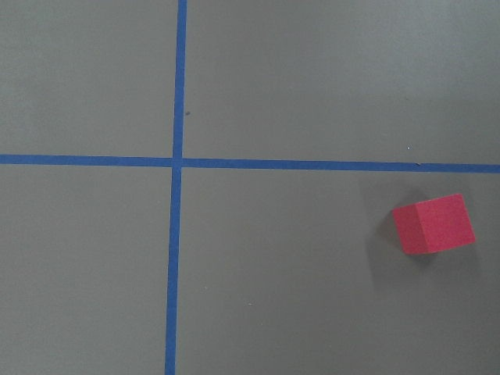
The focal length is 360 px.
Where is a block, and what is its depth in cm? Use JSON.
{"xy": [433, 226], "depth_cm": 34.6}
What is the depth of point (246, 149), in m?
0.396
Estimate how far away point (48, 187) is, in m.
0.376
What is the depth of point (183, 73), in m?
0.404
